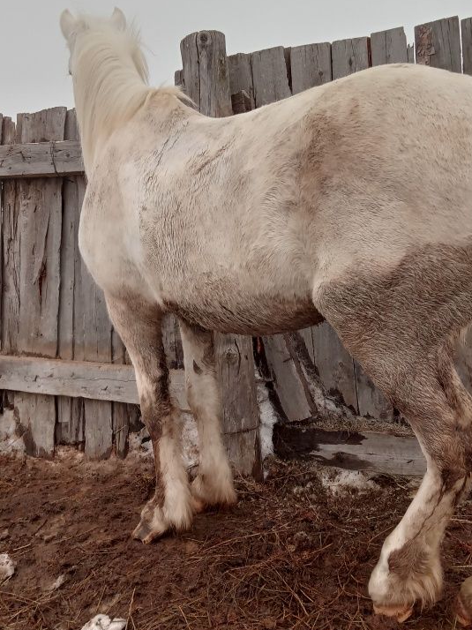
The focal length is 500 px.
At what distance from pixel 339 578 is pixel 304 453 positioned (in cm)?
104

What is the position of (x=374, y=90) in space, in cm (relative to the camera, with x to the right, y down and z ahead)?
(43, -70, 150)

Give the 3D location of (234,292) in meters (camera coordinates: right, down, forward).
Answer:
(-0.01, -0.09, 1.82)

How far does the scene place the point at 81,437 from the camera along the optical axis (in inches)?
147

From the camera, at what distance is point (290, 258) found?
5.40ft

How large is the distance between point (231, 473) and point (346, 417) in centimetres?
76

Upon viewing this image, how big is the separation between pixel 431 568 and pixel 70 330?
9.22 feet

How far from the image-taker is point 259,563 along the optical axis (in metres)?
2.24

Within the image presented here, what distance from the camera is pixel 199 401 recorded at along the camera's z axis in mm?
2754

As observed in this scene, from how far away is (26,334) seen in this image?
389 cm

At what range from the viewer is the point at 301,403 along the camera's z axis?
3096mm

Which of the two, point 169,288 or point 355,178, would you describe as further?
point 169,288

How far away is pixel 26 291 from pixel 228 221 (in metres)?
2.62

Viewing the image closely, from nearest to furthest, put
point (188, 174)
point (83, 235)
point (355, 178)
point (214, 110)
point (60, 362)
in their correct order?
point (355, 178)
point (188, 174)
point (83, 235)
point (214, 110)
point (60, 362)

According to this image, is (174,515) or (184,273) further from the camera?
(174,515)

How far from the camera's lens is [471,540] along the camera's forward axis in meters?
2.30

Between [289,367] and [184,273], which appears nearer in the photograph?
[184,273]

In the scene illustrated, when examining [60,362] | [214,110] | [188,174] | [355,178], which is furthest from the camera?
[60,362]

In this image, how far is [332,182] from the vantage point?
4.98ft

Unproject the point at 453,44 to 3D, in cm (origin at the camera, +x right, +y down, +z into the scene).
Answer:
(114, -142, 248)

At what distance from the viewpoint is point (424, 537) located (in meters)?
1.72

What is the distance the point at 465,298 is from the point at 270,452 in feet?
6.55

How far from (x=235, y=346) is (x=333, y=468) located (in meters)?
0.92
